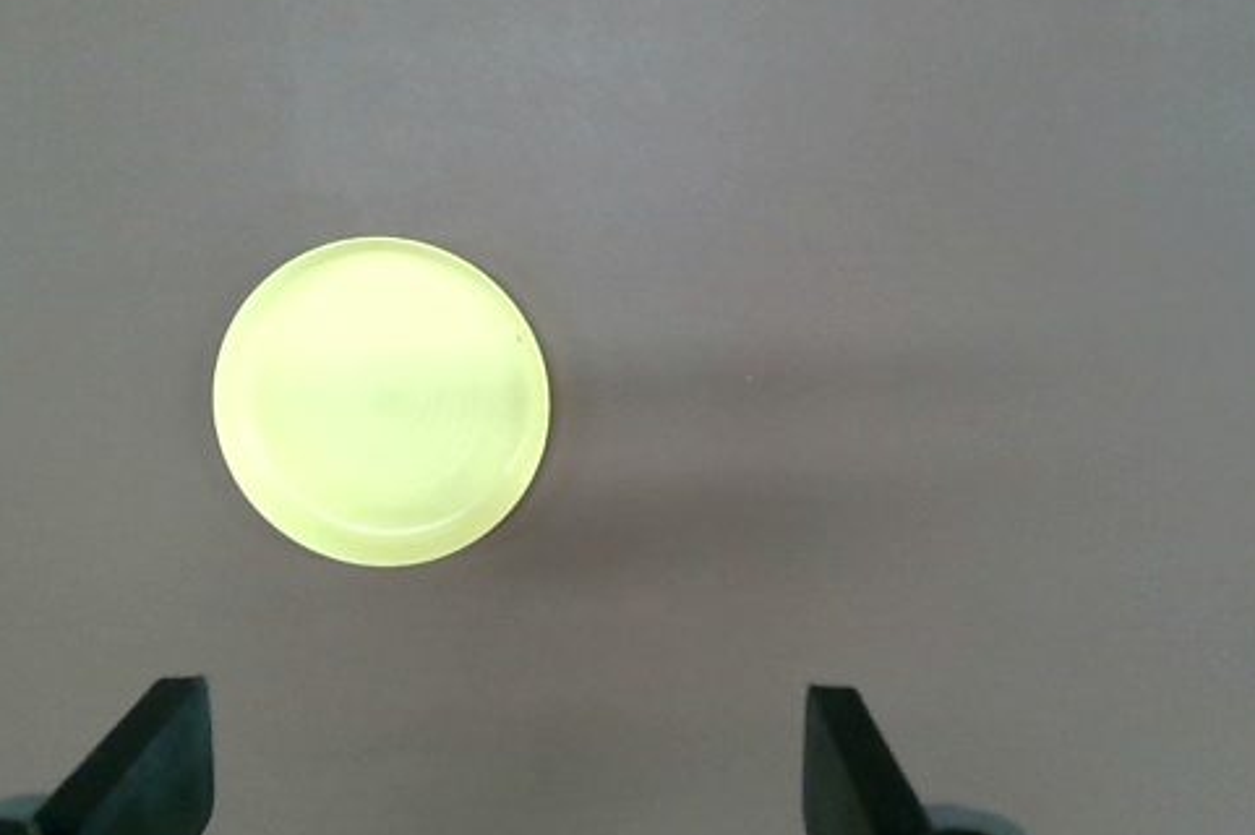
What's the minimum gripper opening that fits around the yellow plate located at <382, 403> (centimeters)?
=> Close to 18.6 cm.
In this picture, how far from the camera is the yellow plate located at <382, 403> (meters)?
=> Roughly 0.569 m from the viewpoint.
